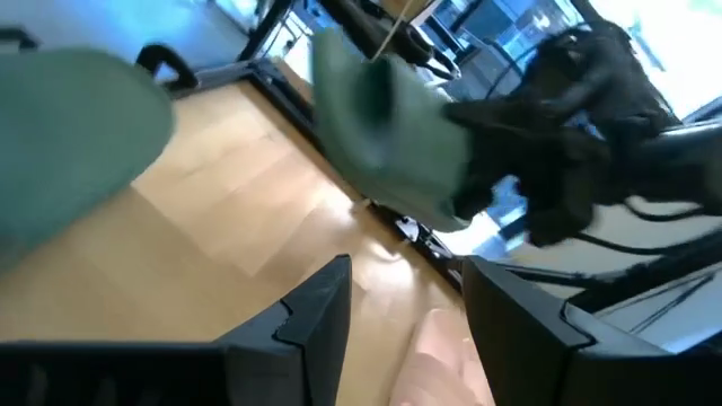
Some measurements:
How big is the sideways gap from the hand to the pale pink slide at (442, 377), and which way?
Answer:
9.0 cm to the right
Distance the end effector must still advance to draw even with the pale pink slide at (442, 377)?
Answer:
27.0 cm
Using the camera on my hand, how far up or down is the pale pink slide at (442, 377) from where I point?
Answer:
31.0 cm down
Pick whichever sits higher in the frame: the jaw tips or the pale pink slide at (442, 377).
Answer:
the jaw tips
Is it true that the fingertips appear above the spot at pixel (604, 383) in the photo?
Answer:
yes
